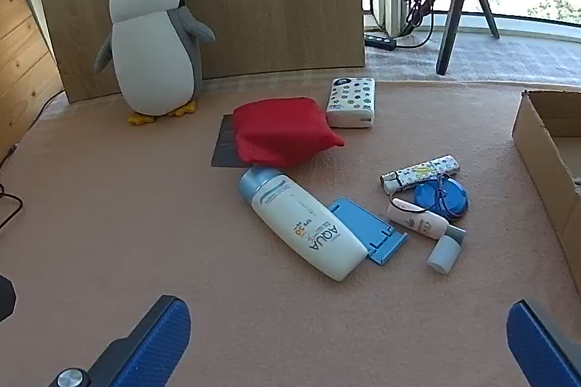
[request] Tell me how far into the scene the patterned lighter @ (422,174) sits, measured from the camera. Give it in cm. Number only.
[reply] 36.6
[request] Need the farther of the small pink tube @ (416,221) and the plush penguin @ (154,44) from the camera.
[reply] plush penguin
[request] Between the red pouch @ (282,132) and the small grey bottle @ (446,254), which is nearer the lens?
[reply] small grey bottle
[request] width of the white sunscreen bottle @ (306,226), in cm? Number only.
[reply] 4.5
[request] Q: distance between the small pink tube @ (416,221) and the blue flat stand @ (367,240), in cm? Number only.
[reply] 4.5
